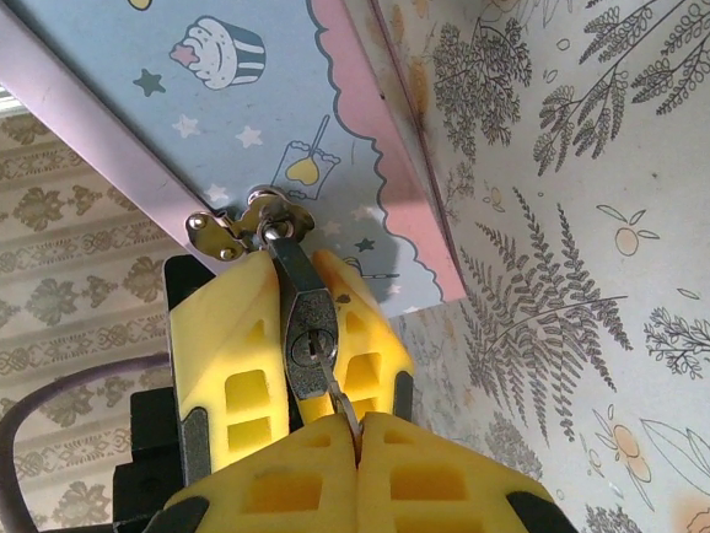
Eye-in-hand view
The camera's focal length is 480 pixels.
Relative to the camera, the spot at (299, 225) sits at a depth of 5.6in.
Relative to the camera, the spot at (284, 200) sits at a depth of 5.4in.
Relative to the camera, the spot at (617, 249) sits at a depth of 5.3in.
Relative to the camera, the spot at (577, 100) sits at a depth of 5.3in.
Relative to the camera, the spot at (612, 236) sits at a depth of 5.3in.
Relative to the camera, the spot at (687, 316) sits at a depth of 4.5in.
